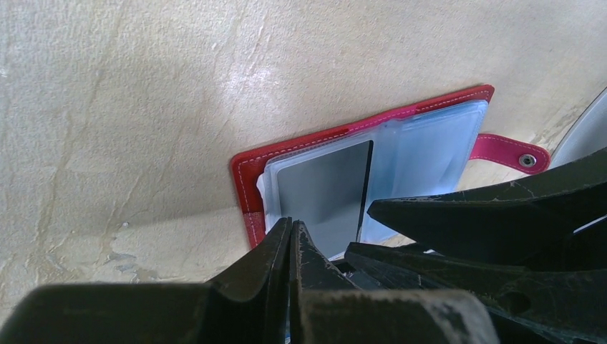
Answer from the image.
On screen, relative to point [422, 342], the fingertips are higher.
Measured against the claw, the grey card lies right.
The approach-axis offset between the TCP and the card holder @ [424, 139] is 5 centimetres.
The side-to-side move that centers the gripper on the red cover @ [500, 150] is 14 centimetres right.
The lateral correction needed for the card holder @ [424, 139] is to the right.
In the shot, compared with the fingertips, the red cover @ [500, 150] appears higher.
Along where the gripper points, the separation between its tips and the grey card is 2 centimetres.
